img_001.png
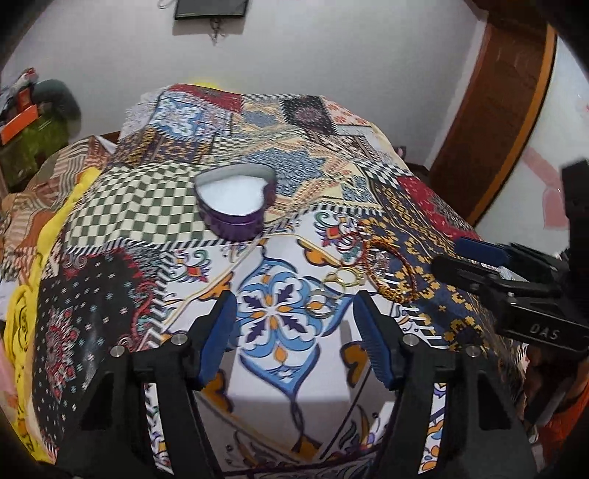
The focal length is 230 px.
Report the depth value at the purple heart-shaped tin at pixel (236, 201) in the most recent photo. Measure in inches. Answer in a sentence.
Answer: The purple heart-shaped tin at pixel (236, 201) in the most recent photo sits 9.4 in from the camera.
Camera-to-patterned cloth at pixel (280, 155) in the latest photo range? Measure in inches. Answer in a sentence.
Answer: Measured from the camera, the patterned cloth at pixel (280, 155) in the latest photo is 14.0 in away.
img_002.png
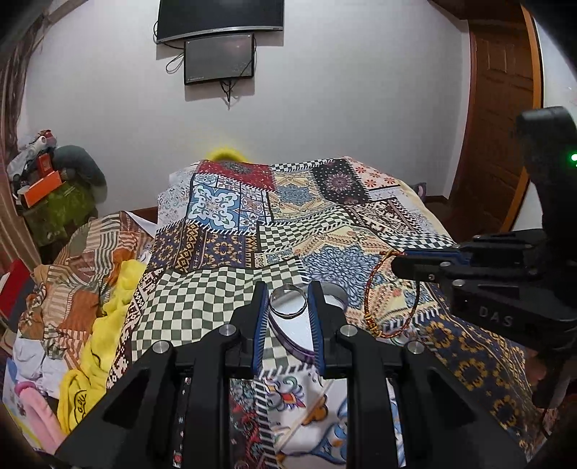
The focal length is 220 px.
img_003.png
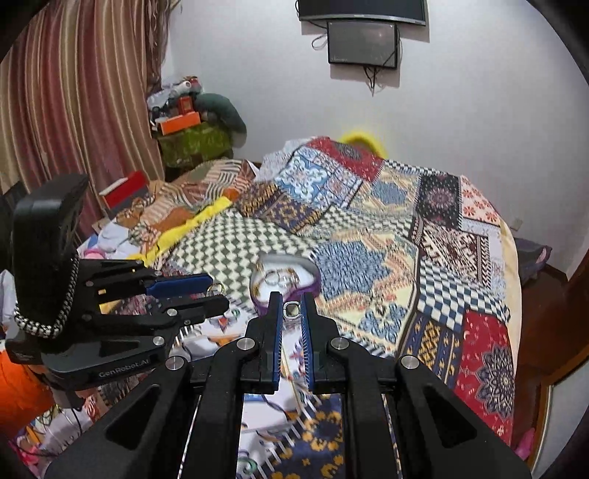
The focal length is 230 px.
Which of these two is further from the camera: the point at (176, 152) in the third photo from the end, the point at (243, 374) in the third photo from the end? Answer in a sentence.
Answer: Of the pair the point at (176, 152) in the third photo from the end and the point at (243, 374) in the third photo from the end, the one farther out is the point at (176, 152) in the third photo from the end.
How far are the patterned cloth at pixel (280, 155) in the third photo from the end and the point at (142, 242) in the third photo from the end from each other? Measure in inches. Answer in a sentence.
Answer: From the patterned cloth at pixel (280, 155) in the third photo from the end to the point at (142, 242) in the third photo from the end it is 9.8 in.
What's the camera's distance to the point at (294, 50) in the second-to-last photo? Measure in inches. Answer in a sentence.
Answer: The distance from the camera to the point at (294, 50) in the second-to-last photo is 39.4 in.
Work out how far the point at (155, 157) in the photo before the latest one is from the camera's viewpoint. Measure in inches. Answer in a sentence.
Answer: The camera is separated from the point at (155, 157) in the photo before the latest one by 46.1 in.
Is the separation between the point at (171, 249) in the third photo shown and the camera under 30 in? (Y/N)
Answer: Y
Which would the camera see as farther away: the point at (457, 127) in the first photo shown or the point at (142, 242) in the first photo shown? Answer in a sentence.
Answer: Between the point at (457, 127) in the first photo shown and the point at (142, 242) in the first photo shown, the one lying at greater depth is the point at (457, 127) in the first photo shown.
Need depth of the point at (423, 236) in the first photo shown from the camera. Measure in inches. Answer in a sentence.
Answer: Relative to the camera, the point at (423, 236) in the first photo shown sits at a depth of 9.2 in.
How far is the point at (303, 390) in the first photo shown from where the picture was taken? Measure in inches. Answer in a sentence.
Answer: Along the camera's viewing axis, the point at (303, 390) in the first photo shown is 4.0 in out.
